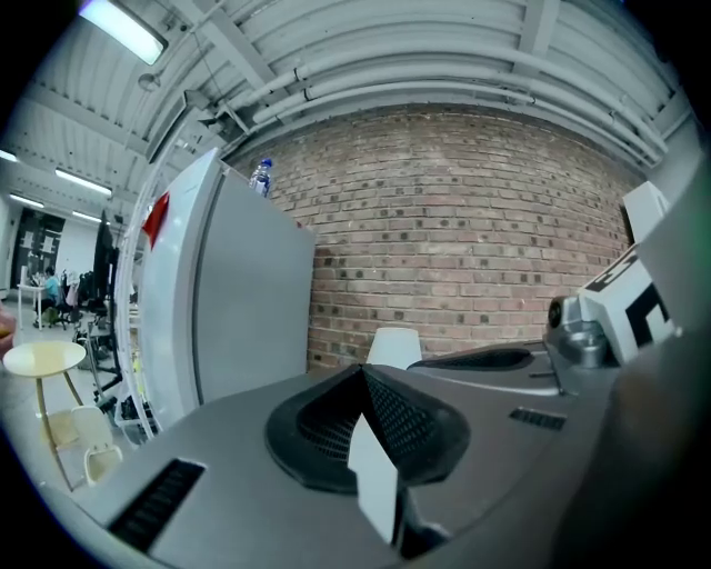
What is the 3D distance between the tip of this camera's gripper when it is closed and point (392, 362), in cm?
44.7

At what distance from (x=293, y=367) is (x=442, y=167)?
116.4 cm

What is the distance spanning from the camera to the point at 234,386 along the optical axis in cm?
35.1

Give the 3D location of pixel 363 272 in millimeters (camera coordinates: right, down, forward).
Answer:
(27, -36, 759)

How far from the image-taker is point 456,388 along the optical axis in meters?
0.063

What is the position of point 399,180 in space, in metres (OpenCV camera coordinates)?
(0.209, -0.505, 0.761)

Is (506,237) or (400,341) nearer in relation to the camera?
(400,341)

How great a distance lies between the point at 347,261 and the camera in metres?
0.788

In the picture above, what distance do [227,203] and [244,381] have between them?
0.481 metres

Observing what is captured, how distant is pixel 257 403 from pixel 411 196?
2.864 ft

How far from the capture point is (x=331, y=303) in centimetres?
78.5

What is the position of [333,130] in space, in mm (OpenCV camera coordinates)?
(-167, -1047, 933)

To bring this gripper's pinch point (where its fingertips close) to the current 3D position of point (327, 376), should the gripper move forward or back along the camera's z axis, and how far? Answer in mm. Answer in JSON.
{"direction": "back", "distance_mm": 22}

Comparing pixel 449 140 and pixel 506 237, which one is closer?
pixel 506 237

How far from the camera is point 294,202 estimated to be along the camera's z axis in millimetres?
926

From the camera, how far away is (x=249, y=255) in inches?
16.44

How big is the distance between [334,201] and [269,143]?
1044 millimetres

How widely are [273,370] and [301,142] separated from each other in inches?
56.13

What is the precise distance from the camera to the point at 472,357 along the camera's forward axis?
0.123 meters

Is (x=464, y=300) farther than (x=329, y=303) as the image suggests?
No

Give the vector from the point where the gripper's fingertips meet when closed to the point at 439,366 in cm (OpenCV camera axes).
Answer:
(6.3, 2.2, 2.0)

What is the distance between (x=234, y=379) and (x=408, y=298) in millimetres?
668

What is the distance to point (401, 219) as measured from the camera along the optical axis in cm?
73.7

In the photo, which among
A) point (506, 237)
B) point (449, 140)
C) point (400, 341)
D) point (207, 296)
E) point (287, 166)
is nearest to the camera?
point (207, 296)

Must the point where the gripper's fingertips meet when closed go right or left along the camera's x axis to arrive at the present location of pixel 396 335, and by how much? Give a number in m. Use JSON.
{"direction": "right", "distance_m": 0.118}

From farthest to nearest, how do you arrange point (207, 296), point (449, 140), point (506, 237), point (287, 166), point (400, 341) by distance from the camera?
point (287, 166), point (449, 140), point (506, 237), point (400, 341), point (207, 296)

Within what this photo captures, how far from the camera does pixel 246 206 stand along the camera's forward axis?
388mm
